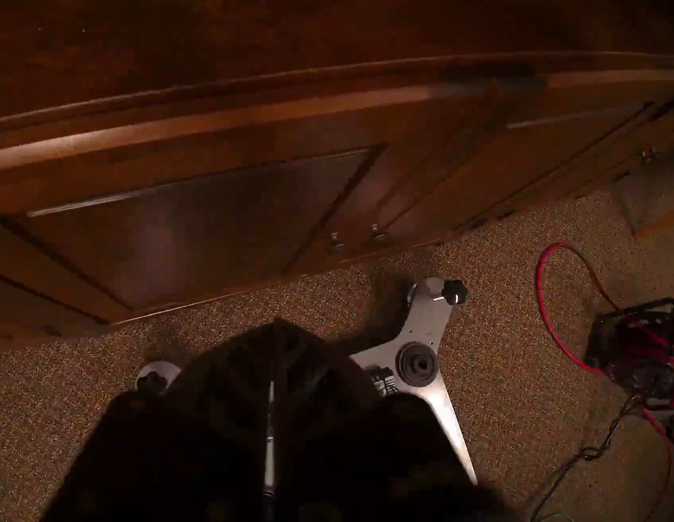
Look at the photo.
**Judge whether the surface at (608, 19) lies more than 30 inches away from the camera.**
Nope.

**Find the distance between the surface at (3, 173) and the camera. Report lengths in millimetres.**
166 millimetres.

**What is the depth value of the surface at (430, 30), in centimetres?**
25.4 centimetres.

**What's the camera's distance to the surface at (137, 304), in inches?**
24.6 inches.

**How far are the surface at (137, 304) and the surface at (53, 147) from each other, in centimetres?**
51.4 centimetres.

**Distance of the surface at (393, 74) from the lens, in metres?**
0.243 metres.

